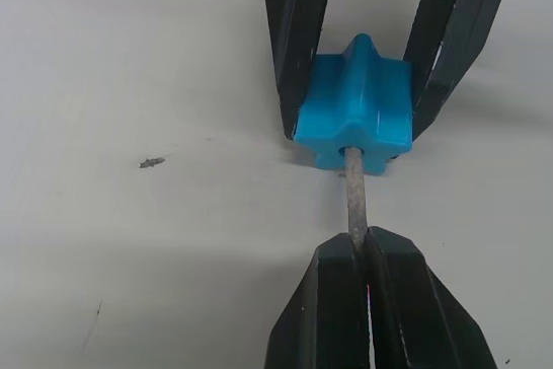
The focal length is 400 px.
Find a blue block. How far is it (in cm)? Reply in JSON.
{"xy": [357, 105], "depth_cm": 10.1}
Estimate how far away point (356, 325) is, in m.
0.063
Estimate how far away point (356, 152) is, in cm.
11.1
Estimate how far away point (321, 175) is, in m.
0.124
